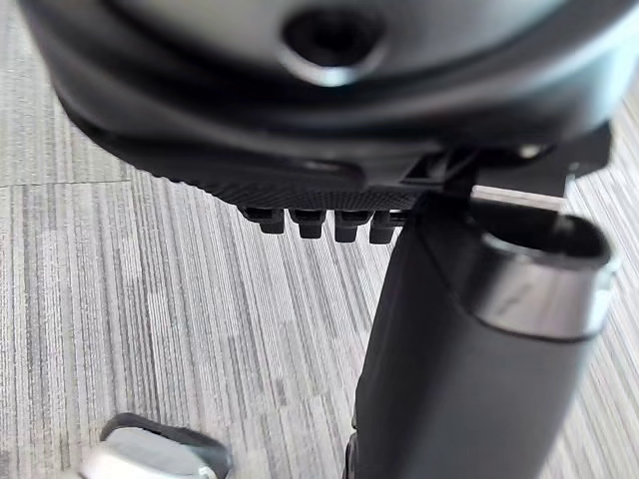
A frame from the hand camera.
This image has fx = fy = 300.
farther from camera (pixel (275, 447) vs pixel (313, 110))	Pixel (275, 447).
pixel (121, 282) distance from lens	52.6 cm.
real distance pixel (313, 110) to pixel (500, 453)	7.2 cm.
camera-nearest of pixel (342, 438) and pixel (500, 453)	Pixel (500, 453).
